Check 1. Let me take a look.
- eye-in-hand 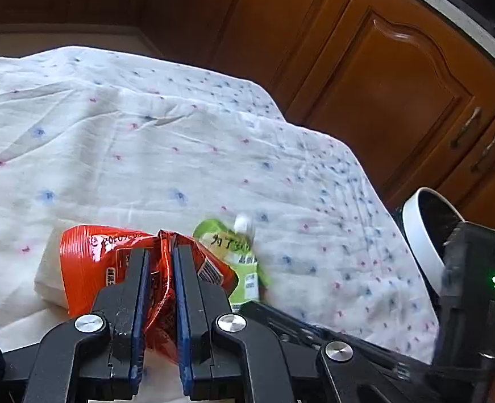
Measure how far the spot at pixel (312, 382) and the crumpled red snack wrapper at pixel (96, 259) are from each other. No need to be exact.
8 cm
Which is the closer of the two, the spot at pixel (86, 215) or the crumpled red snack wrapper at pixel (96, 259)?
The crumpled red snack wrapper at pixel (96, 259)
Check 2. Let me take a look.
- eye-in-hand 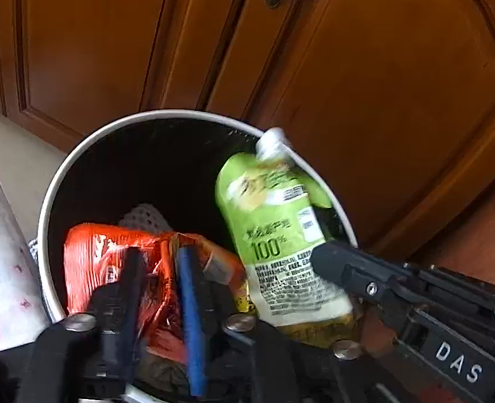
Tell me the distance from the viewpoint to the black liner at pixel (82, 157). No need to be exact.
18 cm
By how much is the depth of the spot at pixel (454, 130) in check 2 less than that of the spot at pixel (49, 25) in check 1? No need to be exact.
72 cm
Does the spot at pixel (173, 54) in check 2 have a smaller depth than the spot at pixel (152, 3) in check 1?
Yes
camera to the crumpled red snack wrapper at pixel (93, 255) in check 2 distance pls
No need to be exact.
12 cm
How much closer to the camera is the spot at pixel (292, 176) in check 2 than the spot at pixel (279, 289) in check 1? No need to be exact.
4 cm
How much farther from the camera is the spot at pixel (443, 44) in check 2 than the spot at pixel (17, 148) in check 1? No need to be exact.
11 cm
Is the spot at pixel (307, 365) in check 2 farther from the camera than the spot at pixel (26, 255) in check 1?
No
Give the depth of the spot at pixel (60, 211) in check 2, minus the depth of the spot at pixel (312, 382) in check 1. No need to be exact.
9 cm
